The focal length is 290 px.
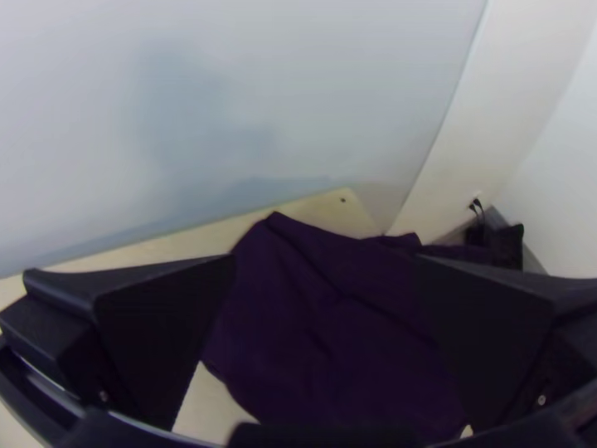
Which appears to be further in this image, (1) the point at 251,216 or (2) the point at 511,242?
(2) the point at 511,242

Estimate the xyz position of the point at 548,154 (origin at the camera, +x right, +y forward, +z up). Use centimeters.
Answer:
(116.5, 92.0, 28.8)

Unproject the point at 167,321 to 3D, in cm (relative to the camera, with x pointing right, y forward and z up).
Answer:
(-3.5, 6.7, -2.7)

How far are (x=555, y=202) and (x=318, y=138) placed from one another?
134.3 centimetres

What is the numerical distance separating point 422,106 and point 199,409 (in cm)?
55.2

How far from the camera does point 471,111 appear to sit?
0.520m

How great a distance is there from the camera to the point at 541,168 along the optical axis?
98.6 cm

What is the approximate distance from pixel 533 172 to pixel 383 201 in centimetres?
103.4

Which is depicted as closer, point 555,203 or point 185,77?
point 185,77

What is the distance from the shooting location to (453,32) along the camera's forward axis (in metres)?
0.329

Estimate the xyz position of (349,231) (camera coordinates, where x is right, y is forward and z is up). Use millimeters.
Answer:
(65, 360, -9)

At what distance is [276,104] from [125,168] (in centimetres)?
20.4

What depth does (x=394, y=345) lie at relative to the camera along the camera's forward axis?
0.731 feet

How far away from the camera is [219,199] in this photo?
16.16 inches

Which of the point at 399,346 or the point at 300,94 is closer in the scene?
the point at 399,346

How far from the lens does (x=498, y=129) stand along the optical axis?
2.165 ft

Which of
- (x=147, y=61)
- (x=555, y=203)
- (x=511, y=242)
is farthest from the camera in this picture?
(x=511, y=242)

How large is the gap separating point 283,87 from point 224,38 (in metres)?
0.100

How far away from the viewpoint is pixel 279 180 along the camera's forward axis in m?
0.437

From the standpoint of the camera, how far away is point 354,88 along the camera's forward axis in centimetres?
35.6

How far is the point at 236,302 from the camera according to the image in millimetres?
246

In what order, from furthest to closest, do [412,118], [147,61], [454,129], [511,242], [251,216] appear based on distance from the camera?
[511,242]
[454,129]
[412,118]
[251,216]
[147,61]

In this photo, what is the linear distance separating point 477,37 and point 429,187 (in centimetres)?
43.8
